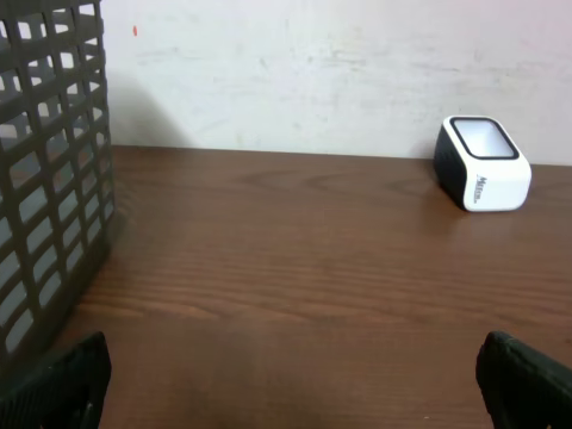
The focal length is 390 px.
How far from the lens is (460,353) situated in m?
0.300

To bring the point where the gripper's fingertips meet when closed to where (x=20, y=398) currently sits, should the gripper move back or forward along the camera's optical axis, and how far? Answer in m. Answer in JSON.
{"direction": "back", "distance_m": 0.025}

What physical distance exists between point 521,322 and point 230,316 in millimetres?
250

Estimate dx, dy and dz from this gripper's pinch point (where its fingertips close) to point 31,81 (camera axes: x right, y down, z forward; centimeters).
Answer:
(-14.3, -10.8, 12.2)

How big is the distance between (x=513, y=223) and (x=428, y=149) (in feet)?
0.625

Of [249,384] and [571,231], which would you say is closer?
[249,384]

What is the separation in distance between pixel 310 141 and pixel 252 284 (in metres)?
0.307

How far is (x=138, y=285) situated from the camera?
13.77 inches

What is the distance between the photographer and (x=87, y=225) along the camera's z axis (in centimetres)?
31.6

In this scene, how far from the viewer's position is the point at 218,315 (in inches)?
12.72

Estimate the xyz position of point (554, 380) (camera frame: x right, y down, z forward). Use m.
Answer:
(0.048, 0.030, 0.068)

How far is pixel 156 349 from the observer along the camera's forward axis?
11.51 inches

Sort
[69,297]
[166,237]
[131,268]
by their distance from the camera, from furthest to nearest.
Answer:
1. [166,237]
2. [131,268]
3. [69,297]

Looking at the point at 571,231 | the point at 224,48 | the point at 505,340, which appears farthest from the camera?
the point at 224,48

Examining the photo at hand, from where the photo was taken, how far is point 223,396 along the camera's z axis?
0.263 metres

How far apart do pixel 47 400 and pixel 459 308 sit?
33.5cm

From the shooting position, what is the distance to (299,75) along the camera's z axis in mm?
543

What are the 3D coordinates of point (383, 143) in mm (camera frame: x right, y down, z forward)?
(152, -111, 603)

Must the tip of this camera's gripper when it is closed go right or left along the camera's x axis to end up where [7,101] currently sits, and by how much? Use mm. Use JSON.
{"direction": "left", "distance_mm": 141}

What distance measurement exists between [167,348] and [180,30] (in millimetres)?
409

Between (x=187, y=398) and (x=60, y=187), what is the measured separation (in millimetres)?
174

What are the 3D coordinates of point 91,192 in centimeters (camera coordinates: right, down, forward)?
(-15.6, -1.8, 31.0)

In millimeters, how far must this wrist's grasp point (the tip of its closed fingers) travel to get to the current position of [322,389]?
197

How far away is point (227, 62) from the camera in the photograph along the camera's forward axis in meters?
0.532

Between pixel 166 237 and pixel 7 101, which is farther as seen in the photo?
pixel 166 237

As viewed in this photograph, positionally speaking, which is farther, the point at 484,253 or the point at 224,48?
the point at 224,48

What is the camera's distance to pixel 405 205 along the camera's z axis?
488 millimetres
